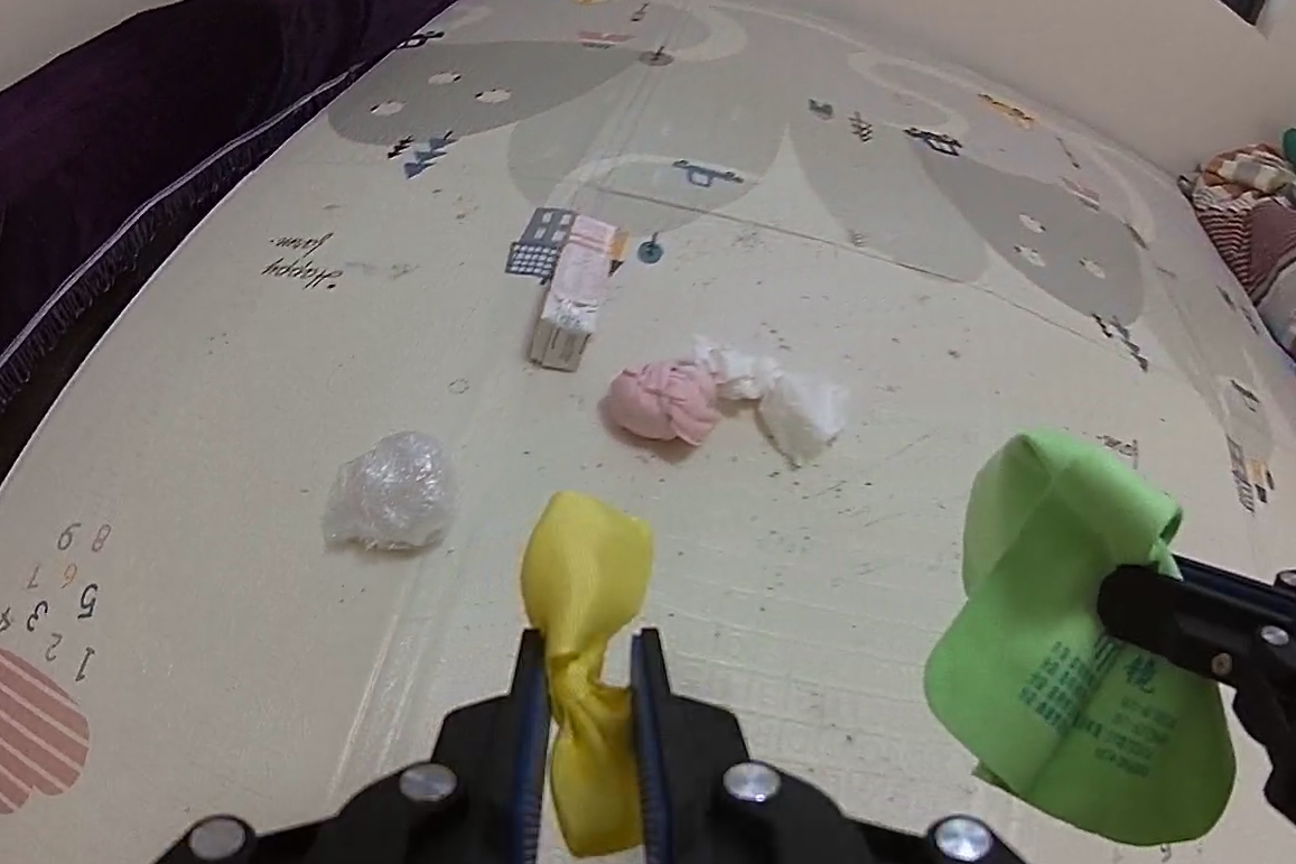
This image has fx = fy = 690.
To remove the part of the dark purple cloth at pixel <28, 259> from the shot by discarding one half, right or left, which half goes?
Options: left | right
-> left
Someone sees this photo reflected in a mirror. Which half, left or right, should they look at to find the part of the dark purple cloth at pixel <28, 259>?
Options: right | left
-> right
